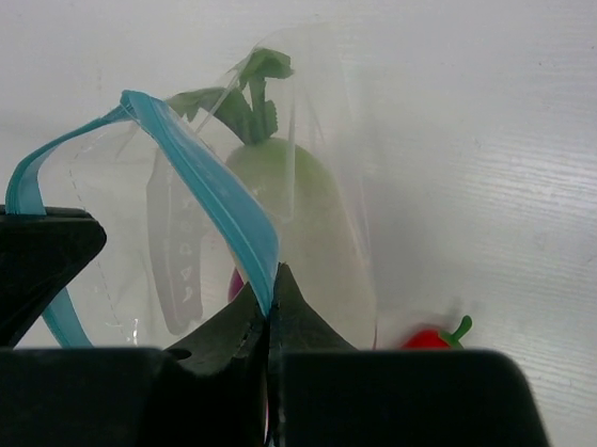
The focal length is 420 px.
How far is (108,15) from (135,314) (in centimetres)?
24.6

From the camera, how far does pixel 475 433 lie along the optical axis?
3.0 centimetres

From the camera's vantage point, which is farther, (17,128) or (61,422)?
(17,128)

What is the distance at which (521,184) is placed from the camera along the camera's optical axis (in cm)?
25.8

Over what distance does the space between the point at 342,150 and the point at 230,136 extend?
89 mm

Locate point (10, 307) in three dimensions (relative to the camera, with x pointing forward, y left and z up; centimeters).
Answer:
(13.4, 9.4, -2.8)

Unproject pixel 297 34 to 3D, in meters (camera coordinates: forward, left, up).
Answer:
(0.291, 0.001, 0.131)

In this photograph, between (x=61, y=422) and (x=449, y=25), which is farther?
(x=449, y=25)

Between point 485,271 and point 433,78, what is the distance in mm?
126

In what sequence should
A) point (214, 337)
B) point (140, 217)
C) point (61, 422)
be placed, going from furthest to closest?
1. point (140, 217)
2. point (214, 337)
3. point (61, 422)

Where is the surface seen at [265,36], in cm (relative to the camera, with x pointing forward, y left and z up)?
(29.8, 2.4, 13.3)

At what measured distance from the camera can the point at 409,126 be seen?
0.900 feet

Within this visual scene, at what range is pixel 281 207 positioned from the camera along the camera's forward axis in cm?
30.8

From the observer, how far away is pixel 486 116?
26.1 cm

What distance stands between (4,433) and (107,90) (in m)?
0.360

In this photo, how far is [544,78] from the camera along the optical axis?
250 mm

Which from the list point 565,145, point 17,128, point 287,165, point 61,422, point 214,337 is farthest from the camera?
point 17,128

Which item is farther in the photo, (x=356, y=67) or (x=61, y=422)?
(x=356, y=67)

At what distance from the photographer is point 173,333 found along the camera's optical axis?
1.119ft

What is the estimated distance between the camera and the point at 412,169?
10.84 inches

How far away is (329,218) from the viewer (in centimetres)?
29.7

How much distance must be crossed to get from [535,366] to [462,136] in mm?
150

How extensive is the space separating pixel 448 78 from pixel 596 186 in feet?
0.351
